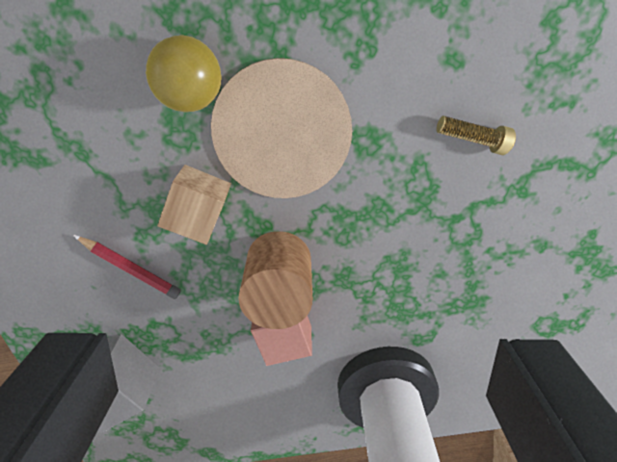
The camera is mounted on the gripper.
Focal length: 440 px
How far from the coaster at pixel <281, 128> is the bolt at pixel <478, 134>? Answer in a sentence.
As the crow flies, the bolt at pixel <478, 134> to the coaster at pixel <281, 128> is 12.9 cm.

I'm wondering how far the cylinder at pixel <277, 281> is from the block at pixel <194, 204>. Answer in a sentence.
distance from the block at pixel <194, 204> to the cylinder at pixel <277, 281> is roughly 7.4 cm

is the cylinder at pixel <277, 281> nearer to camera compared to the pencil at pixel <130, 268>
Yes.

